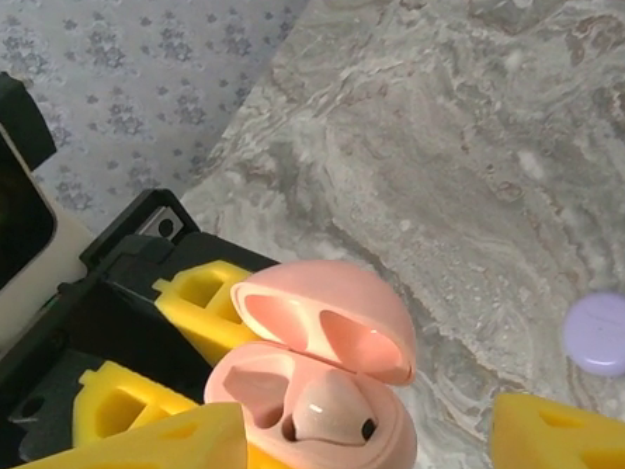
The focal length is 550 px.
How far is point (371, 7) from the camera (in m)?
0.647
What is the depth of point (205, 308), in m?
0.141
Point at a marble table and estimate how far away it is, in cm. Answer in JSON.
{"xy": [584, 131], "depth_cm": 40.4}
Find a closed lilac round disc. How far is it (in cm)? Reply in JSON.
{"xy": [607, 333], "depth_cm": 31.4}
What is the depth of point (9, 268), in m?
0.130
